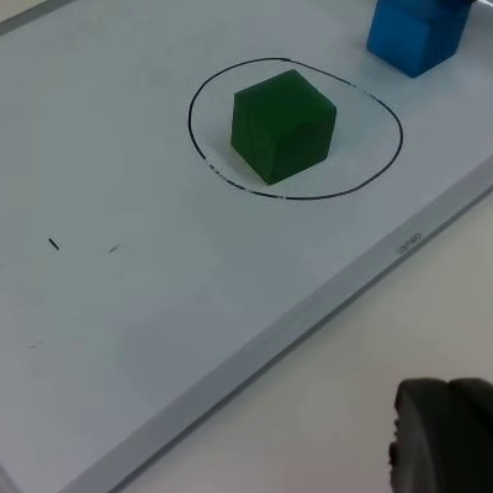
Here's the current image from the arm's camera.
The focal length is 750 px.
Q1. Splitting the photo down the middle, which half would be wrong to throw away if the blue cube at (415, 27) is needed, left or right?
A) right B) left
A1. A) right

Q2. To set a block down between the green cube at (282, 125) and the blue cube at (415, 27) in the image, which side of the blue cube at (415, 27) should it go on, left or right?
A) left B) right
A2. A) left

